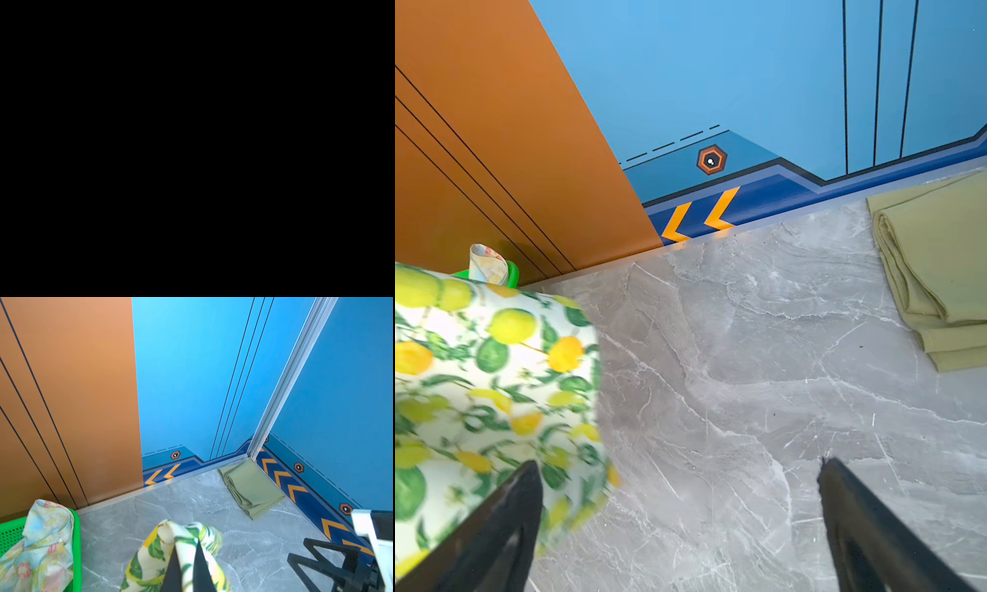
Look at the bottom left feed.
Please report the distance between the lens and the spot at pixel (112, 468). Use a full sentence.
In camera coordinates, the spot at pixel (112, 468) has a depth of 22.2 inches.

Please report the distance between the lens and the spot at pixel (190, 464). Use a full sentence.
In camera coordinates, the spot at pixel (190, 464) has a depth of 30.7 inches.

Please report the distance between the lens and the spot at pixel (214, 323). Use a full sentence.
In camera coordinates, the spot at pixel (214, 323) has a depth of 17.6 inches.

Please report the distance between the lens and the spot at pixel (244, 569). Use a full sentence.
In camera coordinates, the spot at pixel (244, 569) has a depth of 21.3 inches.

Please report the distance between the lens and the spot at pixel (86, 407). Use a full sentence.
In camera coordinates, the spot at pixel (86, 407) has a depth of 16.0 inches.

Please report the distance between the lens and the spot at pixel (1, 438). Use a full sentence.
In camera coordinates, the spot at pixel (1, 438) has a depth of 13.9 inches.

